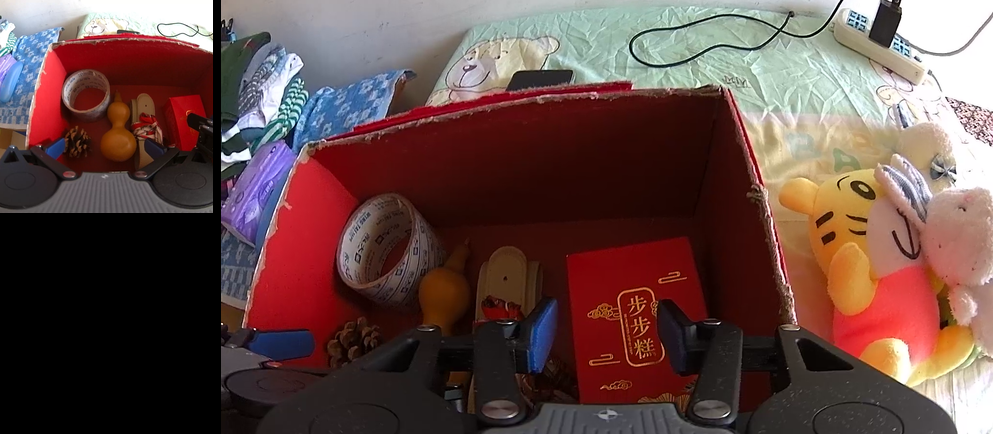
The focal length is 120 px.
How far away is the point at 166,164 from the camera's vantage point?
0.07 m

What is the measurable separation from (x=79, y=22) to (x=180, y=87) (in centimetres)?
53.8

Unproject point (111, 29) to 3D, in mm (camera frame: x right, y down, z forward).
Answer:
(18, -272, 364)

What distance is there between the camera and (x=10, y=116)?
0.917 ft

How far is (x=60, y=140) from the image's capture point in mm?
118

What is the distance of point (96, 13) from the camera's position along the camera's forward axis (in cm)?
42.3

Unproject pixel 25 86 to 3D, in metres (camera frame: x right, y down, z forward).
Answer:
(-0.251, -0.064, 0.315)

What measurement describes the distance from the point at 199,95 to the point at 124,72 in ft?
0.55

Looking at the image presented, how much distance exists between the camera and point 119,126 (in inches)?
7.55

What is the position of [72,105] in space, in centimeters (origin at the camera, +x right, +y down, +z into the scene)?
(-7.0, -0.3, 24.5)

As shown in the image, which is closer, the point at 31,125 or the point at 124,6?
the point at 31,125

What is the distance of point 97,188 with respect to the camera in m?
0.05

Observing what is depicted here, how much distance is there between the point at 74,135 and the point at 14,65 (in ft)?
1.21

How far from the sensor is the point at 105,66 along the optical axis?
206 millimetres

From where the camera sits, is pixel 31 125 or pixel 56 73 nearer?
pixel 31 125

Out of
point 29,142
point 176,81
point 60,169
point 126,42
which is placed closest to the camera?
point 60,169

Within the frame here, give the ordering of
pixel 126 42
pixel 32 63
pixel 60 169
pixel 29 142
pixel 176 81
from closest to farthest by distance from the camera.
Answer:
1. pixel 60 169
2. pixel 29 142
3. pixel 126 42
4. pixel 176 81
5. pixel 32 63

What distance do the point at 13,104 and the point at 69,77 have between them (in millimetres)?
239

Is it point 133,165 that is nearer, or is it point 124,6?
point 133,165

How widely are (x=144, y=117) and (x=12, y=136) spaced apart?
1.51m

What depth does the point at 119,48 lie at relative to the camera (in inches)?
6.52

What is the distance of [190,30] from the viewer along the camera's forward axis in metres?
0.36

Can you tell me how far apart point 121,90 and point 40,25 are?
601 mm
